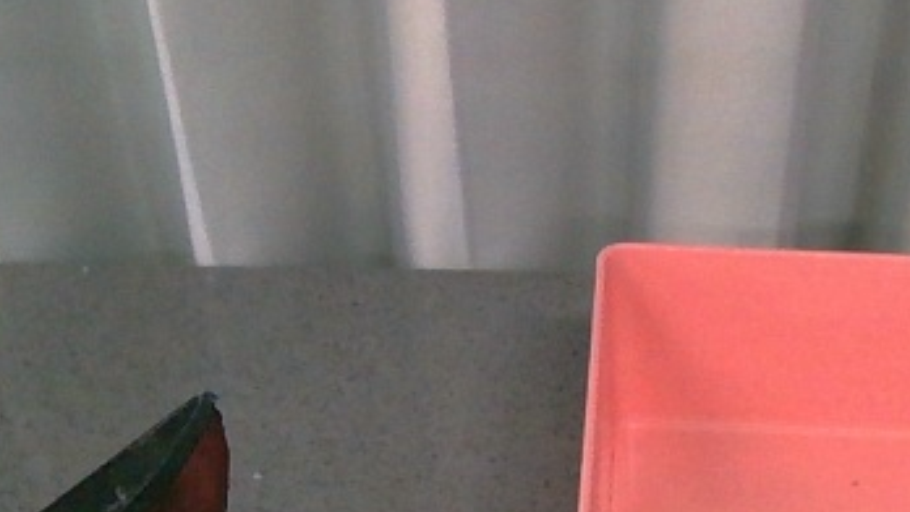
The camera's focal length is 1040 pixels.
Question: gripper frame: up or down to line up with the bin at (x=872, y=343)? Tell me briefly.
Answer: It's down in the gripper's frame.

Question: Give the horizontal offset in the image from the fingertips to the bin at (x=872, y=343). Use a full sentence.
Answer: The left/right gap between the gripper fingers and the bin at (x=872, y=343) measures 14.1 centimeters to the right.

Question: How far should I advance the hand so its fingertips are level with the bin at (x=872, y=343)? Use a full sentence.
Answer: Along where the gripper points, the separation between its tips and the bin at (x=872, y=343) is 31.9 centimeters.

